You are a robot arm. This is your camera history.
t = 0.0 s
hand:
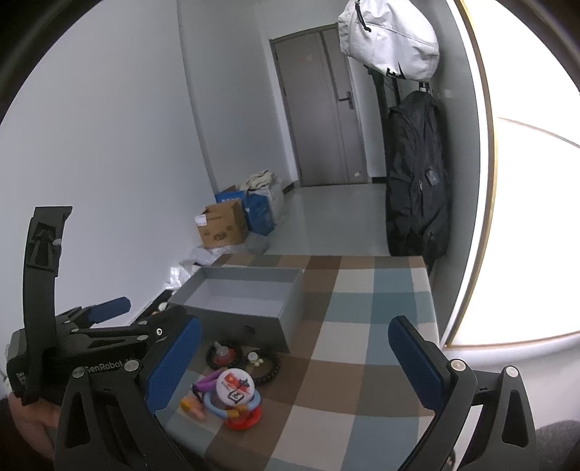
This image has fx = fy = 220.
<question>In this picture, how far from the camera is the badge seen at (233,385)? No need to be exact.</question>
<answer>approx. 0.2 m</answer>
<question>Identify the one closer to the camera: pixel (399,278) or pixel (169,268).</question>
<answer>pixel (399,278)</answer>
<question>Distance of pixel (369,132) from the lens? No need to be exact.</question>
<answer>approx. 2.1 m</answer>
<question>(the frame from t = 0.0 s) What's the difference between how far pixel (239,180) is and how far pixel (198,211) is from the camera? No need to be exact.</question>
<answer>approx. 0.4 m</answer>
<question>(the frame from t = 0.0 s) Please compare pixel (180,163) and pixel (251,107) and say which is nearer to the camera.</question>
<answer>pixel (180,163)</answer>
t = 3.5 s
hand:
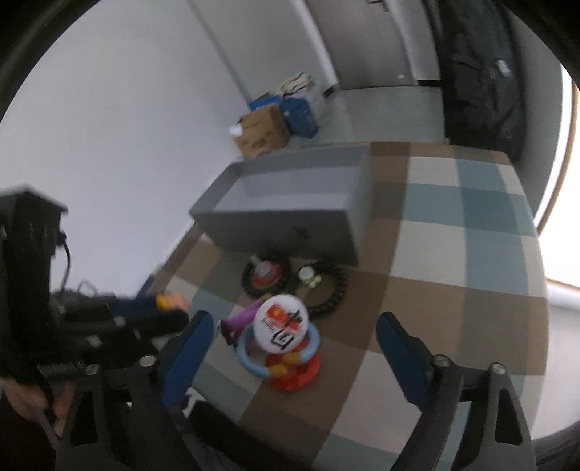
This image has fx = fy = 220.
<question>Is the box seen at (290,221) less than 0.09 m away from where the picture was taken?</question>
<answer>no</answer>
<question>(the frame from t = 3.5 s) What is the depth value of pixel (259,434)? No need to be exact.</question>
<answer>approx. 0.1 m</answer>
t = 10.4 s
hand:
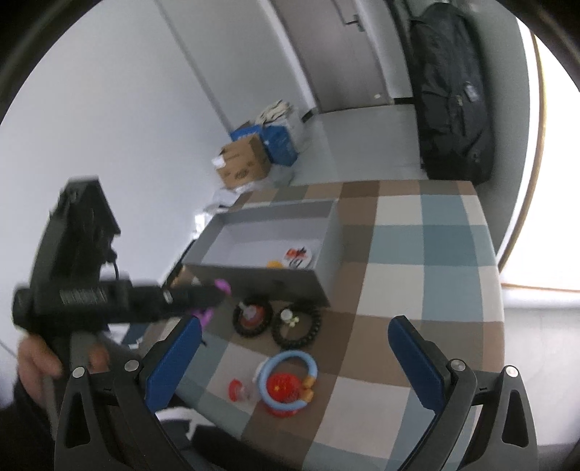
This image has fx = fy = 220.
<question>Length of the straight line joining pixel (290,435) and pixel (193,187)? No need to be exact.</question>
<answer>approx. 1.2 m</answer>
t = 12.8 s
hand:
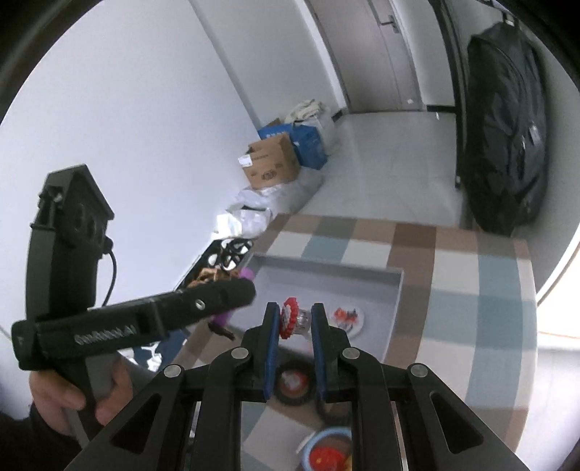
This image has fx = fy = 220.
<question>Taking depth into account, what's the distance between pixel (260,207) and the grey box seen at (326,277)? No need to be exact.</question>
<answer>approx. 1.0 m</answer>
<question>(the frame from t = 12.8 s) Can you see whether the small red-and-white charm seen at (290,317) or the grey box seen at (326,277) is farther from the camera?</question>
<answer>the grey box</answer>
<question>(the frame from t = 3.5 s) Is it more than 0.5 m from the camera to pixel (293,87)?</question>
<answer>yes</answer>
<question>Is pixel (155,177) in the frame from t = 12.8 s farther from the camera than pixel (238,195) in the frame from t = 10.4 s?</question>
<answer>no</answer>
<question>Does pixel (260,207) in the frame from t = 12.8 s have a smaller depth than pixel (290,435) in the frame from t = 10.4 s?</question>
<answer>no</answer>
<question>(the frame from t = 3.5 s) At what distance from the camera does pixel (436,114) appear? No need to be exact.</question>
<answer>approx. 1.1 m</answer>
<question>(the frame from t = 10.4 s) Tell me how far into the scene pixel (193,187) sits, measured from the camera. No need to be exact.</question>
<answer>approx. 1.1 m</answer>
